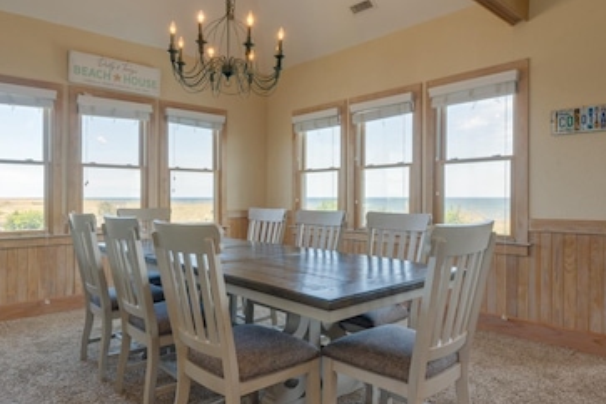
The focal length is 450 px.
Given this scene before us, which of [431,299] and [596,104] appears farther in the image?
[596,104]

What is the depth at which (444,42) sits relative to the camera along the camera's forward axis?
418cm

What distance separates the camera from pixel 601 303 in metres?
3.28

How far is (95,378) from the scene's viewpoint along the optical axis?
2.74 metres

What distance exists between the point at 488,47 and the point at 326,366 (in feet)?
10.4

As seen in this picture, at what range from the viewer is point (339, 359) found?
6.19ft

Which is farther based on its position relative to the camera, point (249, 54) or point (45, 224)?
point (45, 224)

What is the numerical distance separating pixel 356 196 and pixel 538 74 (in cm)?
210

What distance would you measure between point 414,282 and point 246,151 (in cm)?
411

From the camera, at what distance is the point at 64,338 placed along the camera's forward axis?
137 inches

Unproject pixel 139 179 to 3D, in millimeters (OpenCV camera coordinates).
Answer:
(-1808, -245, 4888)

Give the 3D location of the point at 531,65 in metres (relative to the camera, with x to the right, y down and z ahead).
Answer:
(1.80, -1.07, 3.65)

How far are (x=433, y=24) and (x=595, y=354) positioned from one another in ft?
9.98

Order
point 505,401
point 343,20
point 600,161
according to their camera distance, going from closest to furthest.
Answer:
point 505,401, point 600,161, point 343,20

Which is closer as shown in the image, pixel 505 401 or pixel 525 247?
pixel 505 401

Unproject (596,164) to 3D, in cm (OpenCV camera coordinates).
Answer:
(211, -27, 332)

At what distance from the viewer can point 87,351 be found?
10.3 ft

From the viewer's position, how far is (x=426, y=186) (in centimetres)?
436

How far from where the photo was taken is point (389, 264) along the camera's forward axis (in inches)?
99.2

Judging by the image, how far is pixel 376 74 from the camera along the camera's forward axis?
4.76 m

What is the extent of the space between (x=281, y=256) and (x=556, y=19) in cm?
278

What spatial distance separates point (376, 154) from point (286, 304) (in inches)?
127

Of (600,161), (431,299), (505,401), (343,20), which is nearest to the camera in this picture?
(431,299)
